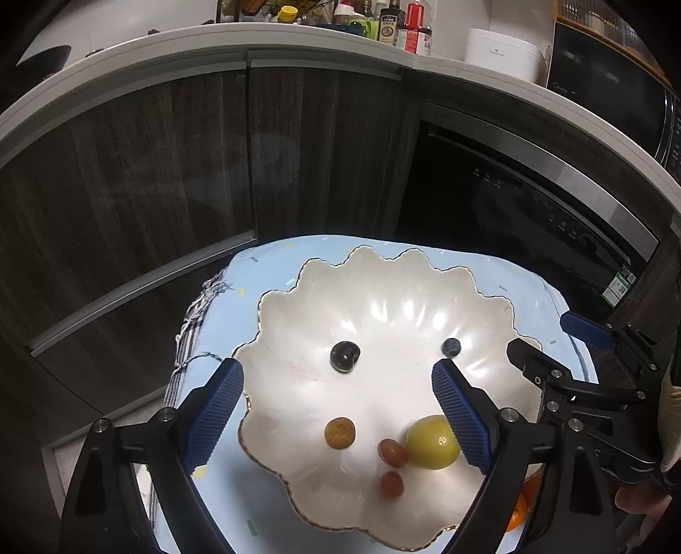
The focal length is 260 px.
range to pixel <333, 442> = 18.0cm.
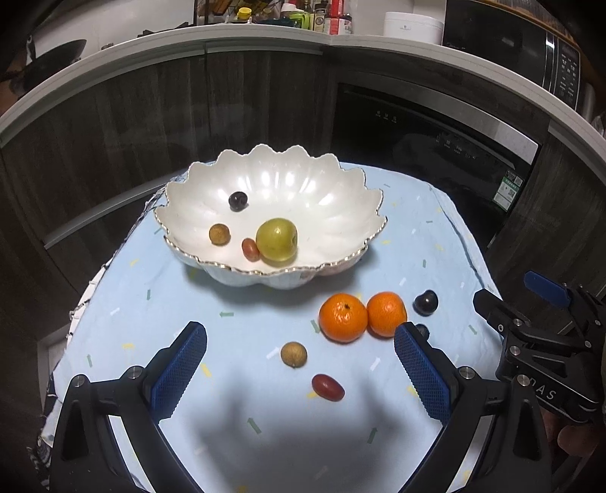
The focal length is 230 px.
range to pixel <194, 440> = 13.3cm.
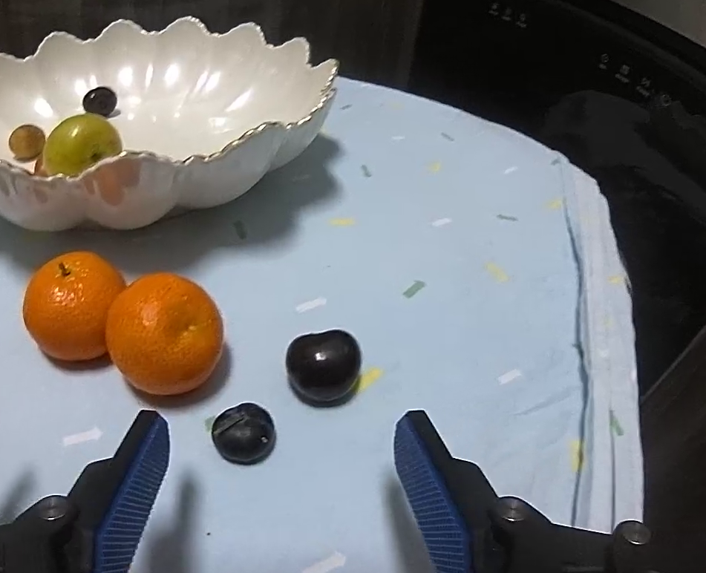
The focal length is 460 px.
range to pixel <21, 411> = 13.6cm.
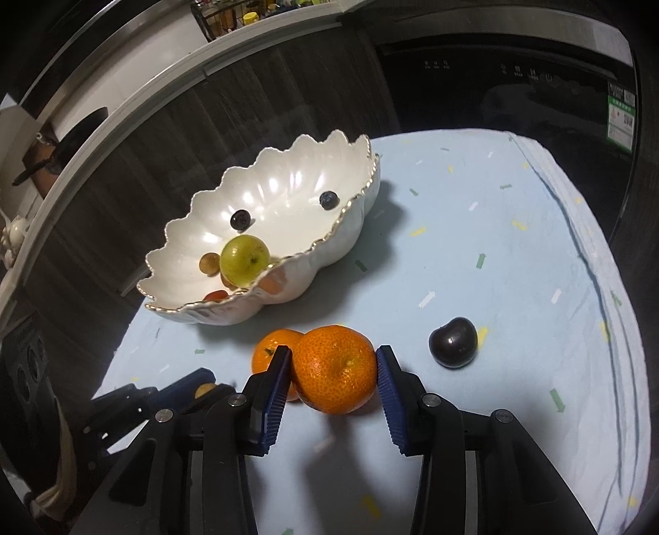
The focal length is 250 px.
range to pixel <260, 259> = 21.4cm.
